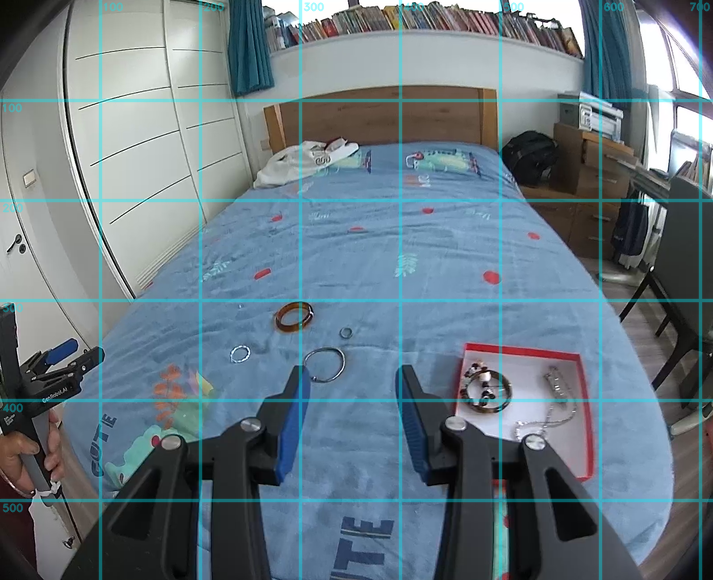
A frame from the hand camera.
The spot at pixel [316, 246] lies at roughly seventy-four centimetres from the camera.
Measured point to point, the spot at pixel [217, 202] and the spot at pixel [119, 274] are eighty-eight centimetres apart.
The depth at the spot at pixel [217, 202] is one hundred sixty centimetres.
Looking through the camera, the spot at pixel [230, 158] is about one hundred sixty-nine centimetres away.
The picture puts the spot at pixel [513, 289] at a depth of fifty-two centimetres.
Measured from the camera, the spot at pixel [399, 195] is one hundred centimetres away.
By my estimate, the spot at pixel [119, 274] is ninety centimetres from the camera.
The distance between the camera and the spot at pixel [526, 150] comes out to one hundred twenty-six centimetres.
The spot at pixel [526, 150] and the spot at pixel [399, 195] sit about one hundred two centimetres from each other.
